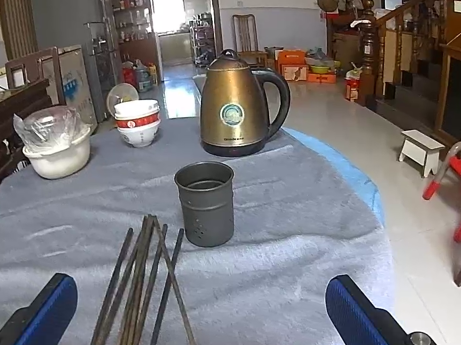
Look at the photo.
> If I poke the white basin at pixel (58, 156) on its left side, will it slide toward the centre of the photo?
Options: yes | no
yes
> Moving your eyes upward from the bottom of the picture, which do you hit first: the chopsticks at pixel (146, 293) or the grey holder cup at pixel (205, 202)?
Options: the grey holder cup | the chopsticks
the chopsticks
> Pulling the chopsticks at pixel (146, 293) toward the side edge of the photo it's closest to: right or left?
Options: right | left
left
